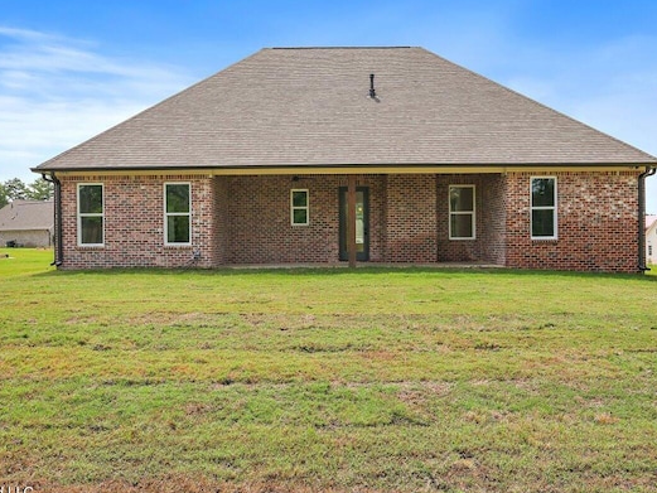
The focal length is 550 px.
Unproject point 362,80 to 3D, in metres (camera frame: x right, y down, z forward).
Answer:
(1.09, -5.34, 17.81)

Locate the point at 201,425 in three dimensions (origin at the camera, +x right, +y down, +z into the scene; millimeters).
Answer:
(-927, 1303, 4035)

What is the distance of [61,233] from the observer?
14.6 metres

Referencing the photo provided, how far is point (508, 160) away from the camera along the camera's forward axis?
13689 millimetres

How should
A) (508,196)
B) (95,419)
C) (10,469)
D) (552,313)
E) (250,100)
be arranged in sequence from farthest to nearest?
(250,100)
(508,196)
(552,313)
(95,419)
(10,469)

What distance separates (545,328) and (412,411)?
329cm

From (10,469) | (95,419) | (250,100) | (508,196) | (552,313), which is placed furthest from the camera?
(250,100)

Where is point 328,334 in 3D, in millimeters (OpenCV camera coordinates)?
(0, 1034, 6502)

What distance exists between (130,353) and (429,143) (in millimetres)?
10698

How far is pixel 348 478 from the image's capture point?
3339 mm

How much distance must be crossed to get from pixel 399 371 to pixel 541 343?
197 centimetres

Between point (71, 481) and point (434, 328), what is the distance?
4.52 metres

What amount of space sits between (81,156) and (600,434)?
45.9ft

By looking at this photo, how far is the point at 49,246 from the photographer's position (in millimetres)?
53471

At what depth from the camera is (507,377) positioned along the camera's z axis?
5023 millimetres

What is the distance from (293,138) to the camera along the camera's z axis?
49.2ft

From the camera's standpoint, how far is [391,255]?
50.9 feet

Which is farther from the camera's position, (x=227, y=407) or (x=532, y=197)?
(x=532, y=197)

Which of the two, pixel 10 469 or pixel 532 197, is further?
pixel 532 197

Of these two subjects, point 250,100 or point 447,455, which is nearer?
point 447,455

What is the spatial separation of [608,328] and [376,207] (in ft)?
31.3

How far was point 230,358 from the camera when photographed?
5.56m

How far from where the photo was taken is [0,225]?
5694 cm
